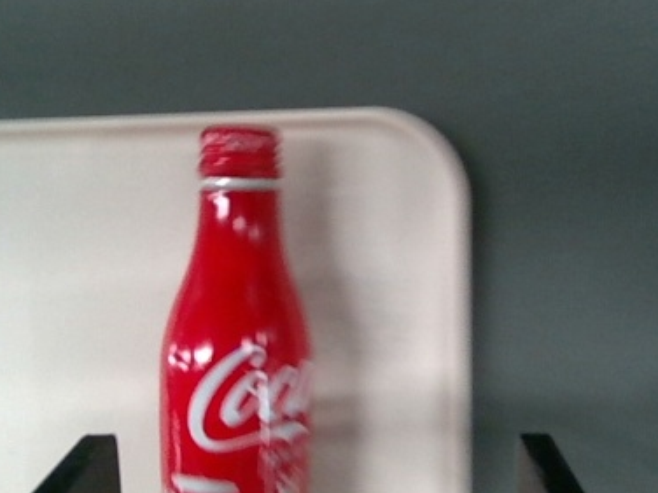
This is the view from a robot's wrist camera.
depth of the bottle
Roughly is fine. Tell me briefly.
The bottle has a depth from the camera of 0.22 meters.
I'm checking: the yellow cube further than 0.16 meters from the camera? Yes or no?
I don't see any yellow cube in this image.
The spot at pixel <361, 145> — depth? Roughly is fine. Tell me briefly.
In camera coordinates, the spot at pixel <361, 145> has a depth of 0.26 meters.
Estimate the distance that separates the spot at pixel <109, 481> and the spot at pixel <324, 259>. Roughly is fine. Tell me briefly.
The distance from the spot at pixel <109, 481> to the spot at pixel <324, 259> is 0.14 meters.
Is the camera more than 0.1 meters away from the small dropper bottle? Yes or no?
I can't answer that: there isn't a small dropper bottle in the photo.
